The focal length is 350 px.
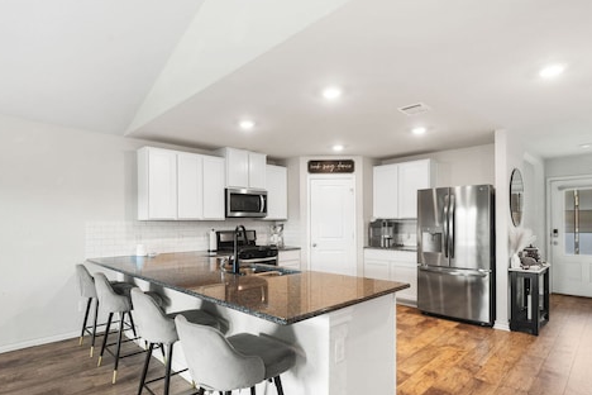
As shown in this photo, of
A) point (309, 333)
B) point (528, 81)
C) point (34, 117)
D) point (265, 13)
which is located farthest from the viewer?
point (34, 117)

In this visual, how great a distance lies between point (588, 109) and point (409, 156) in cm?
246

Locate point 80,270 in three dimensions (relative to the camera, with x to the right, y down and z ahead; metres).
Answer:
(-2.24, 0.76, 3.47)

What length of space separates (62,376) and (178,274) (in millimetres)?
1401

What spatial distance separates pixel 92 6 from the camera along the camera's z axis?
257 cm

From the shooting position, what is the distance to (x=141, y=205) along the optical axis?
4138mm

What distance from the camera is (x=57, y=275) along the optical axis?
3.65 m

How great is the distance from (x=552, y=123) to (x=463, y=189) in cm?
109

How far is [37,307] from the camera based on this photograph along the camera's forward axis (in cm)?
351

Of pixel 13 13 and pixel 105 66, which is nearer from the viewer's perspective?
pixel 13 13

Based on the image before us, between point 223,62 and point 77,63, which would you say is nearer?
point 223,62

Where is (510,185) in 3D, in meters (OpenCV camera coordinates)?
(2.56, -0.13, 4.25)

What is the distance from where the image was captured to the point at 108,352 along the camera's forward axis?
3.28 meters

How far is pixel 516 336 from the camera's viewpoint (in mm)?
3792

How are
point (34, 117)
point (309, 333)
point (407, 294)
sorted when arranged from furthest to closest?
1. point (407, 294)
2. point (34, 117)
3. point (309, 333)

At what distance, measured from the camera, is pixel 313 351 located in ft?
5.77

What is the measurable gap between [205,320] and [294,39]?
1.85 metres

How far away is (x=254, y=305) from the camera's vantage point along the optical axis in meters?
1.67

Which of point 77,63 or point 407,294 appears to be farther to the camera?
point 407,294

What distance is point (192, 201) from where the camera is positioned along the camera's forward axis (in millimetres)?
4440

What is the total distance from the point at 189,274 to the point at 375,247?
3502mm

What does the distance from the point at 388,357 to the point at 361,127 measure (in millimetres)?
2557

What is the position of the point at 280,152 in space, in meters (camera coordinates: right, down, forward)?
(-0.25, -0.66, 5.29)
